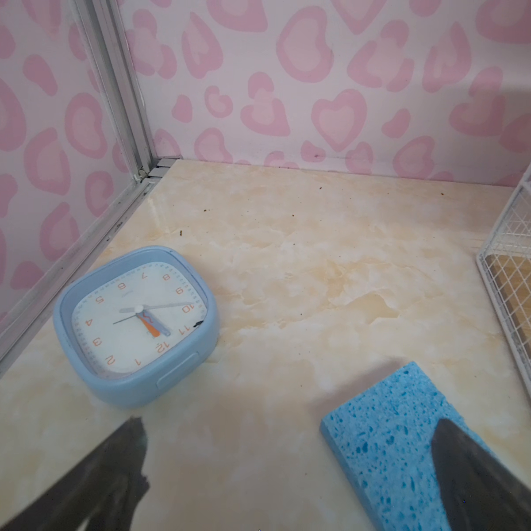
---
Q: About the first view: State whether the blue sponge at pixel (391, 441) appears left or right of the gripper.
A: right
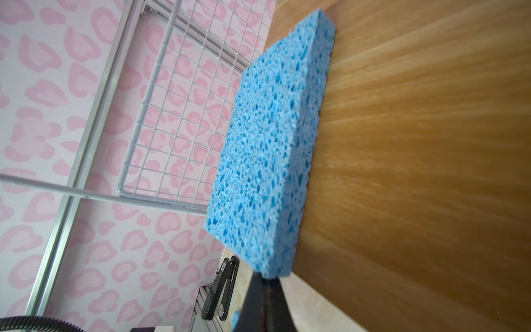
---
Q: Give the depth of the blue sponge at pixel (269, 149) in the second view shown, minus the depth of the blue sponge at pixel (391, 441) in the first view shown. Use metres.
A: -0.077 meters
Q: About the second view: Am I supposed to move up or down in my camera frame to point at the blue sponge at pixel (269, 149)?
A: up
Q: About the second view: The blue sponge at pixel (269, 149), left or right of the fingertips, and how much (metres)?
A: right: 0.002 meters
